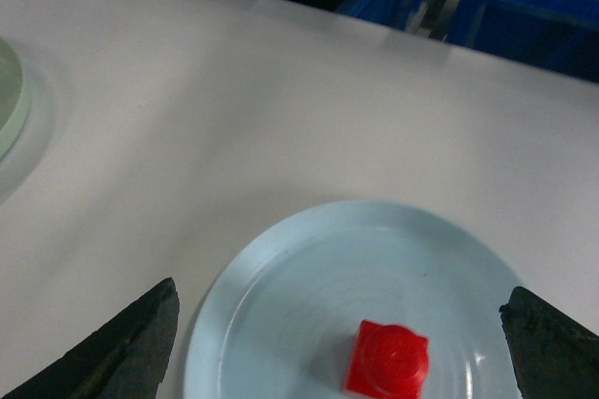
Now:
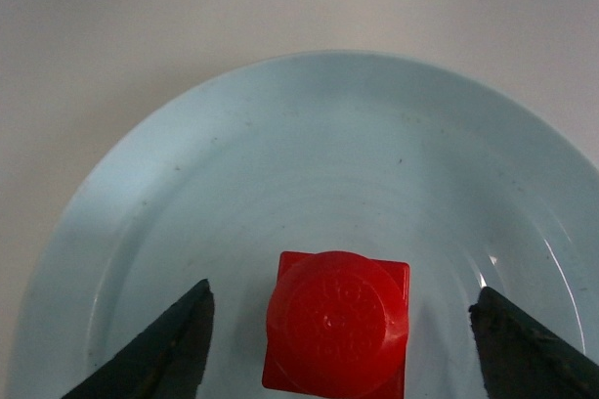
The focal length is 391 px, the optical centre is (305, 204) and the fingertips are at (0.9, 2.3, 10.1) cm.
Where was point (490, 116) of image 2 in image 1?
[482, 258]
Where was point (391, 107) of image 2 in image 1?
[423, 240]
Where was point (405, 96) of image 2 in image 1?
[432, 235]
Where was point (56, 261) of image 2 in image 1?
[214, 300]
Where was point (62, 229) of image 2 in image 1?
[221, 281]
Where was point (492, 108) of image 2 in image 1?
[484, 254]
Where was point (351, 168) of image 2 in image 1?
[395, 273]
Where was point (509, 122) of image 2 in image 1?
[493, 264]
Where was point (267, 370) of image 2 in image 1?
[349, 381]
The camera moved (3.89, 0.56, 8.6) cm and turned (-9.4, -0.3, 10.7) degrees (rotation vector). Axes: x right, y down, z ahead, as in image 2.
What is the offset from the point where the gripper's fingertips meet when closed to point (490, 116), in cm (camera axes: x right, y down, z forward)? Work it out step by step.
Match in image 1: (482, 258)
Lens distortion: small
With the camera's turn undone = (482, 258) rotated by (9.4, 0.3, -10.7) degrees = (485, 160)
Disparity in y = 160 - 116 = 44 px
Pixels from centre = 160 - 204 = -44 px
Depth = (focal length * move down - pixels from centre * move ahead) / disparity = (391 * 0.56 - (-44) * 8.6) / 44 = (218.96 - (-378.4)) / 44 = 597.36 / 44 = 13.6 cm
Right of the camera = (x - centre x) * depth / focal length = (490 - 305) * 13.6 / 391 = 6.4 cm
Down from the camera = (y - centre y) * depth / focal length = (116 - 204) * 13.6 / 391 = -3.1 cm
From the fingertips = (right, down, depth) - fingertips = (6.4, -3.1, 13.6) - (0.9, 2.3, 10.1) = (5.5, -5.4, 3.5) cm
Between the fingers? no
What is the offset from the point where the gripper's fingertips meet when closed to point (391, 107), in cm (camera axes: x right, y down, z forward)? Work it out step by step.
Match in image 1: (423, 240)
Lens distortion: small
With the camera's turn undone = (423, 240) rotated by (9.4, 0.3, -10.7) degrees = (424, 153)
Disparity in y = 153 - 107 = 46 px
Pixels from centre = 153 - 204 = -51 px
Depth = (focal length * move down - pixels from centre * move ahead) / disparity = (391 * 0.56 - (-51) * 8.6) / 46 = (218.96 - (-438.6)) / 46 = 657.56 / 46 = 14.3 cm
Right of the camera = (x - centre x) * depth / focal length = (391 - 305) * 14.3 / 391 = 3.1 cm
Down from the camera = (y - centre y) * depth / focal length = (107 - 204) * 14.3 / 391 = -3.5 cm
From the fingertips = (right, down, depth) - fingertips = (3.1, -3.5, 14.3) - (0.9, 2.3, 10.1) = (2.2, -5.8, 4.2) cm
Between the fingers? no
